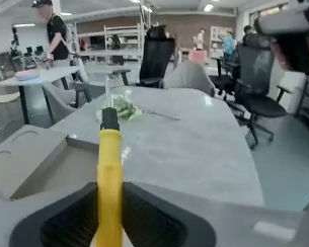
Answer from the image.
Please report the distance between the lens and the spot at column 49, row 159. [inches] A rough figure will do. 12
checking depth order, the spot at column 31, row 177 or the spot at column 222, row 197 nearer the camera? spot at column 31, row 177
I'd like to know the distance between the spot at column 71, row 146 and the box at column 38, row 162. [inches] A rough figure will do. 5
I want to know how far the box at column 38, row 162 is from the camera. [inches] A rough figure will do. 11
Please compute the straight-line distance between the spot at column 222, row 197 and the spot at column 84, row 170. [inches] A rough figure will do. 13
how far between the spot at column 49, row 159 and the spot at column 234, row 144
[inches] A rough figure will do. 22
